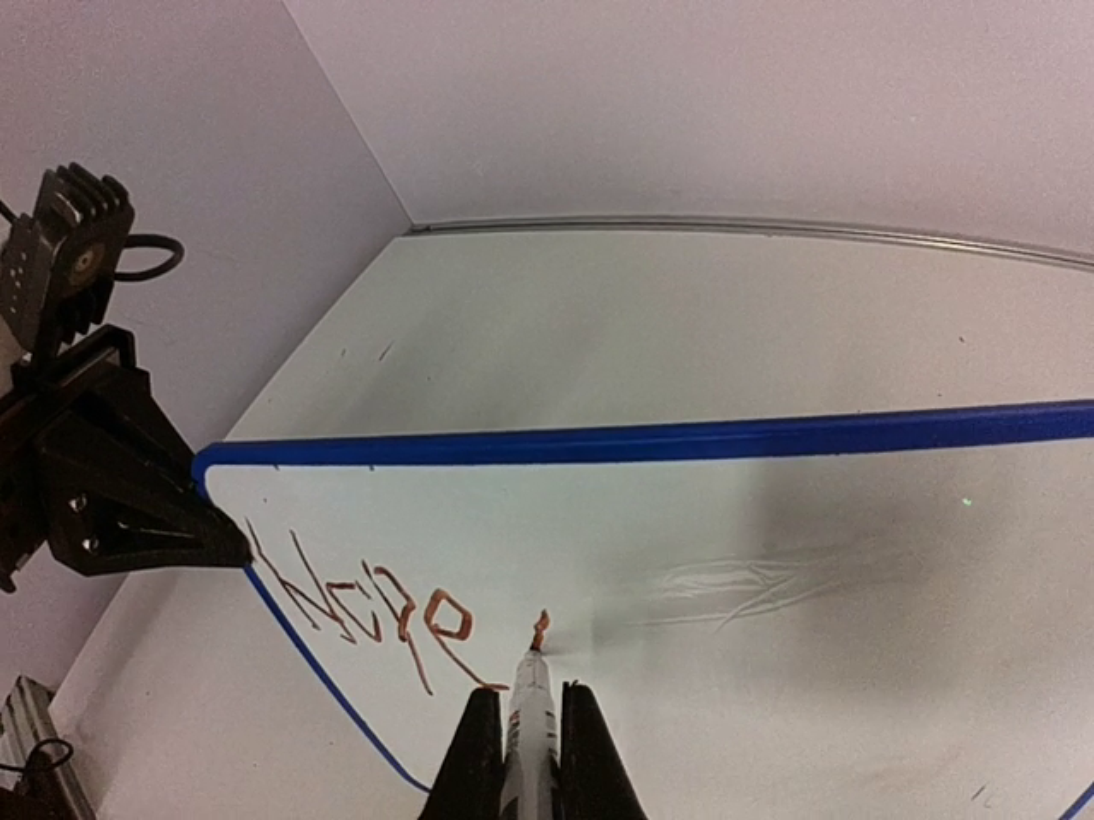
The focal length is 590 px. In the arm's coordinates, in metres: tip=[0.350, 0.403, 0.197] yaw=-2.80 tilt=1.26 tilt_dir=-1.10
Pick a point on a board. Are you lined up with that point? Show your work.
Board: pixel (804, 566)
Where the gripper would land if lowered vertically: (659, 777)
Offset right in the picture ≈ 0.050 m
Offset up in the picture ≈ 0.025 m
Picture right, in the arm's axes = (cos(yaw), sin(yaw)) = (cos(-2.80), sin(-2.80)) = (-0.942, -0.335)
Picture up, in the arm's axes = (-sin(yaw), cos(yaw)) = (0.335, -0.942)
Move = offset right × picture right + offset up × picture up = 0.050 × (-0.942, -0.335) + 0.025 × (0.335, -0.942) = (-0.039, -0.040) m
Target = tip + move = (0.350, 0.403) + (-0.039, -0.040) = (0.311, 0.363) m
Length of the move = √((-0.039)² + (-0.040)²) = 0.056 m
Lined up (within 0.02 m)? 0.056 ≥ 0.02, so no
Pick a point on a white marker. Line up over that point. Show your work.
White marker: pixel (532, 726)
Where the gripper would land if lowered vertically: (659, 777)
Offset right in the picture ≈ 0.002 m
Offset up in the picture ≈ -0.007 m (measured parallel to the ground, though from here the point appears above the landing spot)
Picture right, in the arm's axes = (cos(yaw), sin(yaw)) = (cos(-2.80), sin(-2.80)) = (-0.942, -0.335)
Picture up, in the arm's axes = (-sin(yaw), cos(yaw)) = (0.335, -0.942)
Move = offset right × picture right + offset up × picture up = 0.002 × (-0.942, -0.335) + (-0.007) × (0.335, -0.942) = (-0.004, 0.006) m
Target = tip + move = (0.350, 0.403) + (-0.004, 0.006) = (0.346, 0.409) m
Length of the move = √((-0.004)² + 0.006²) = 0.007 m
Already lined up (within 0.02 m)? 0.007 < 0.02, so yes
